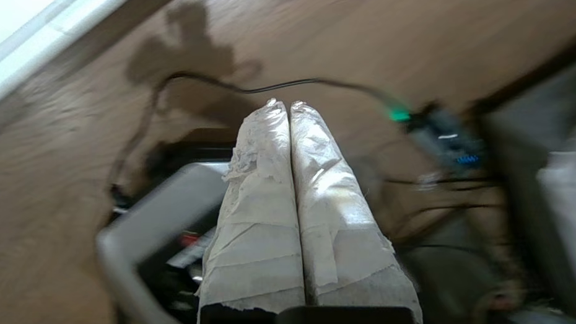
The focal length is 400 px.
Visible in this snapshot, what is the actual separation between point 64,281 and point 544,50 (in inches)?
53.07

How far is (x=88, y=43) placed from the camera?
0.78 meters

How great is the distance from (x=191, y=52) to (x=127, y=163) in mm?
307

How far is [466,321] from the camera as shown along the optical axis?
3.820 ft

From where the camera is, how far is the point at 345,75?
927mm

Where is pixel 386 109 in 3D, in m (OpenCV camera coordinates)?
(0.236, -0.127, 0.980)

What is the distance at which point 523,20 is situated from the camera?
3.144 feet

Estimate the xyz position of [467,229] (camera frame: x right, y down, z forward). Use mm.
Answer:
(474, 178, 1114)

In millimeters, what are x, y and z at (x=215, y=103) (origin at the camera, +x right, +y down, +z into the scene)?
(-168, -134, 896)

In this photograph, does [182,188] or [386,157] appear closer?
[182,188]

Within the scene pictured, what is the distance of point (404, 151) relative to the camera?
3.373 ft

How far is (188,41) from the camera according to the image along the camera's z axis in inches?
32.43

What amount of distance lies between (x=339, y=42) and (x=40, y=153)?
0.73 m

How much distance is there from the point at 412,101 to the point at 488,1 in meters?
0.28

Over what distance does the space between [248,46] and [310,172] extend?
81.4 cm

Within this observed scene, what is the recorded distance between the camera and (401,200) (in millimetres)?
1077

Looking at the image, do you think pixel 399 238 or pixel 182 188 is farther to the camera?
pixel 399 238

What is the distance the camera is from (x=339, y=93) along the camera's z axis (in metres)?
0.94

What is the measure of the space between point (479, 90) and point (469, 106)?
0.04 m

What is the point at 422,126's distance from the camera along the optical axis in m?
1.00
